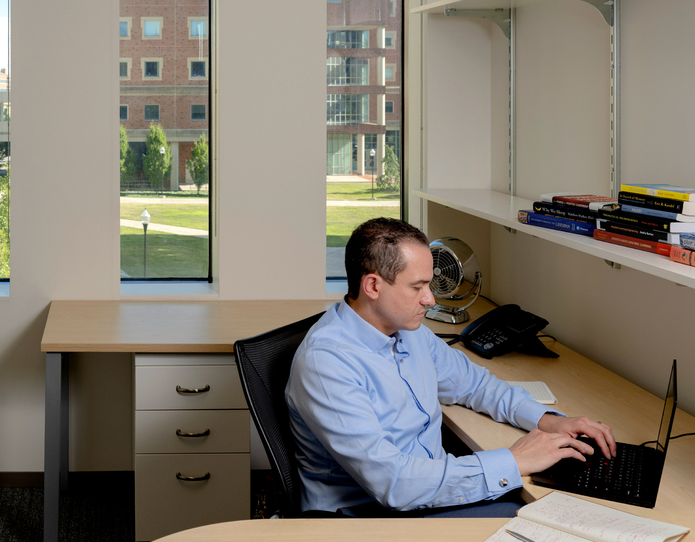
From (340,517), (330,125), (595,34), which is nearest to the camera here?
(340,517)

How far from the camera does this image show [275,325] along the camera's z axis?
266 cm

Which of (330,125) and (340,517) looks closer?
(340,517)

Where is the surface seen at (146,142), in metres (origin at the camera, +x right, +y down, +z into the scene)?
(-0.93, -0.59, 3.24)

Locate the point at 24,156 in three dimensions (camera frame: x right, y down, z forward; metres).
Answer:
(-1.35, -0.48, 2.93)

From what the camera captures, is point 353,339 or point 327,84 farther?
point 327,84

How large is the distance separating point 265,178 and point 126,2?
1015 mm

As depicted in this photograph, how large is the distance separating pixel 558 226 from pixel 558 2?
102 centimetres

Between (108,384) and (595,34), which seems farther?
(108,384)

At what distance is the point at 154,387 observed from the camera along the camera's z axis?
2.41 metres

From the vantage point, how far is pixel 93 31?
2.92 metres

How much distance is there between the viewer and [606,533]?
1207mm

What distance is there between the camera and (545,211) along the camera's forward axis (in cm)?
197

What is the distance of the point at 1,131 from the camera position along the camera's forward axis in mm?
3163

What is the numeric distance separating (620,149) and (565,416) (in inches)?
34.2

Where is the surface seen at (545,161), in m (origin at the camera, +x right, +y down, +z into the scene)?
(0.74, -0.41, 2.64)

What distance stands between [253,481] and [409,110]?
1868mm

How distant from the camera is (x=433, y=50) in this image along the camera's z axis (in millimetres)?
3084

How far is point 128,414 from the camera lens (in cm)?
315

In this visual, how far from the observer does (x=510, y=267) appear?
9.95ft

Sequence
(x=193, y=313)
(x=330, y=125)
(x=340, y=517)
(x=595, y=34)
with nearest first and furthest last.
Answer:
1. (x=340, y=517)
2. (x=595, y=34)
3. (x=193, y=313)
4. (x=330, y=125)

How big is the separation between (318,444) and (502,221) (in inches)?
36.7

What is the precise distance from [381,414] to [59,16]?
2.26 metres
